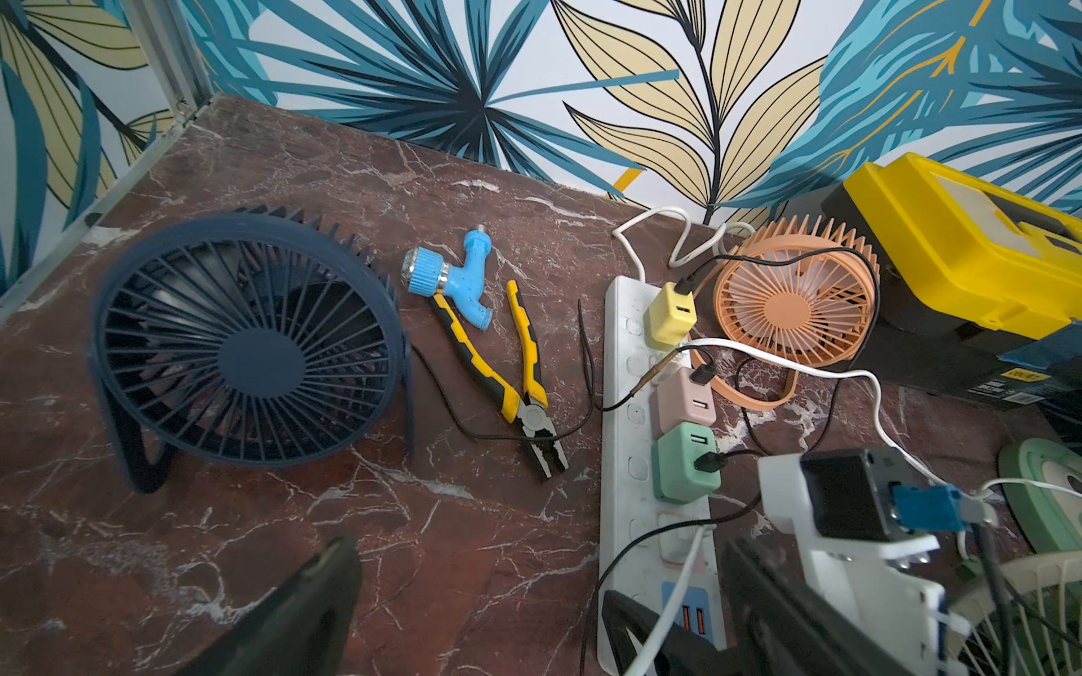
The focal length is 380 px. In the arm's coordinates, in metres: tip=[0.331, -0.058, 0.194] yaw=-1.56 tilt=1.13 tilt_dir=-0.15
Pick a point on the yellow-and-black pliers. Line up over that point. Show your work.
Yellow-and-black pliers: at (524, 409)
Spot straight below the gripper: (447, 601)
Offset right in the picture ≈ 0.040 m
Offset up in the picture ≈ 0.119 m
Picture right, in the arm's axes = (cos(yaw), sin(yaw)) = (cos(-1.56), sin(-1.56)) = (0.011, -1.000)
Picture up, in the arm's axes = (-sin(yaw), cos(yaw)) = (1.000, 0.011)
Move = offset right · picture right + offset up · picture up = 0.040 · (0.011, -1.000) + 0.119 · (1.000, 0.011) = (0.119, -0.039) m
New position = tip + move = (0.331, -0.058) + (0.119, -0.039) = (0.450, -0.097) m
Distance to move = √(0.119² + (-0.039)²) = 0.125 m
Lined up before the move (within 0.02 m)? 0.125 ≥ 0.02, so no
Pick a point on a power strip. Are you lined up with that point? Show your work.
Power strip: at (633, 512)
Spot straight below the gripper: (447, 601)
Offset right in the picture ≈ 0.118 m
Offset up in the picture ≈ 0.049 m
Picture right, in the arm's axes = (cos(yaw), sin(yaw)) = (cos(-1.56), sin(-1.56)) = (0.011, -1.000)
Picture up, in the arm's axes = (-sin(yaw), cos(yaw)) = (1.000, 0.011)
Move = offset right · picture right + offset up · picture up = 0.118 · (0.011, -1.000) + 0.049 · (1.000, 0.011) = (0.050, -0.117) m
New position = tip + move = (0.331, -0.058) + (0.050, -0.117) = (0.381, -0.175) m
Distance to move = √(0.050² + (-0.117)²) = 0.127 m
Lined up (within 0.02 m)? 0.127 ≥ 0.02, so no
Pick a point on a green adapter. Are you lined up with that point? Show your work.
Green adapter: at (682, 484)
Spot straight below the gripper: (447, 601)
Offset right in the picture ≈ 0.136 m
Offset up in the picture ≈ 0.059 m
Picture right, in the arm's axes = (cos(yaw), sin(yaw)) = (cos(-1.56), sin(-1.56)) = (0.011, -1.000)
Picture up, in the arm's axes = (-sin(yaw), cos(yaw)) = (1.000, 0.011)
Move = offset right · picture right + offset up · picture up = 0.136 · (0.011, -1.000) + 0.059 · (1.000, 0.011) = (0.060, -0.135) m
New position = tip + move = (0.331, -0.058) + (0.060, -0.135) = (0.391, -0.193) m
Distance to move = √(0.060² + (-0.135)²) = 0.148 m
Lined up (within 0.02 m)? 0.148 ≥ 0.02, so no
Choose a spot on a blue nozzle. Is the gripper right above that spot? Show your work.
Blue nozzle: at (430, 278)
Spot straight below the gripper: (447, 601)
Offset right in the picture ≈ -0.049 m
Offset up in the picture ≈ 0.213 m
Picture right, in the arm's axes = (cos(yaw), sin(yaw)) = (cos(-1.56), sin(-1.56)) = (0.011, -1.000)
Picture up, in the arm's axes = (-sin(yaw), cos(yaw)) = (1.000, 0.011)
Move = offset right · picture right + offset up · picture up = -0.049 · (0.011, -1.000) + 0.213 · (1.000, 0.011) = (0.212, 0.051) m
New position = tip + move = (0.331, -0.058) + (0.212, 0.051) = (0.543, -0.007) m
Distance to move = √(0.212² + 0.051²) = 0.218 m
Lined up (within 0.02 m)? 0.218 ≥ 0.02, so no
